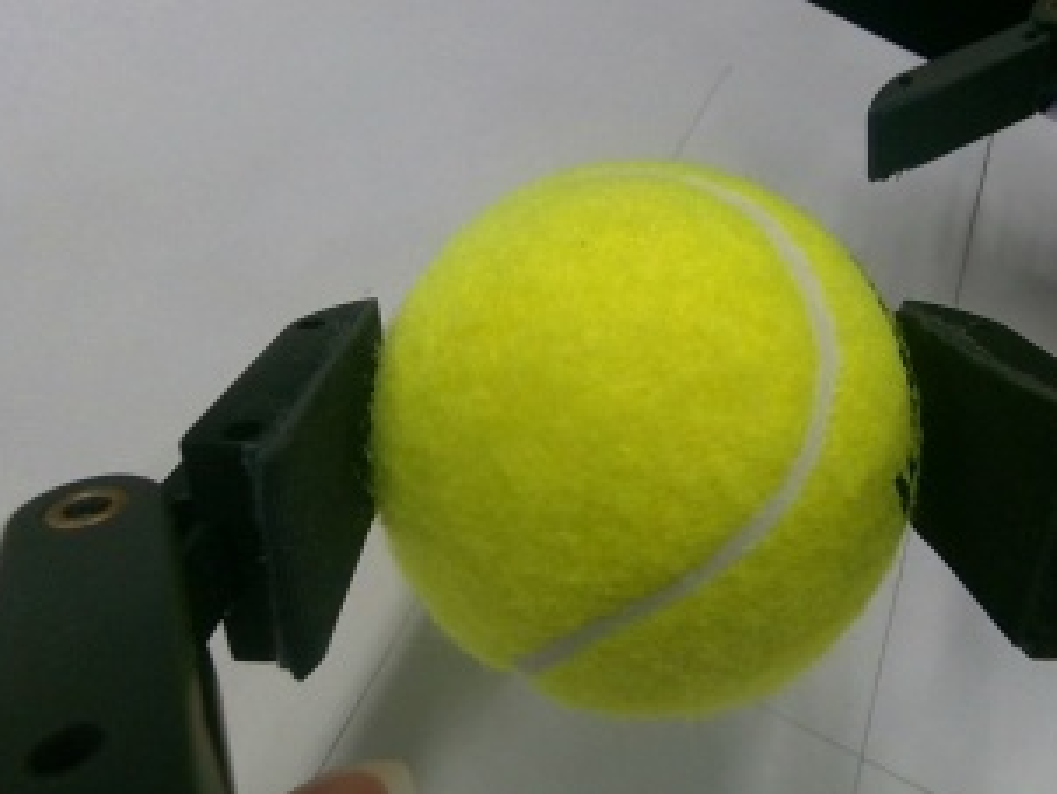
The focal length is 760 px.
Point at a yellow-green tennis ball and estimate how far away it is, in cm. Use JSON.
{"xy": [642, 417], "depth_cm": 7.8}
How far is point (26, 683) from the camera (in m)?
0.054
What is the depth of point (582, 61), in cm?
23.5
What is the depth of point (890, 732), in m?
0.154
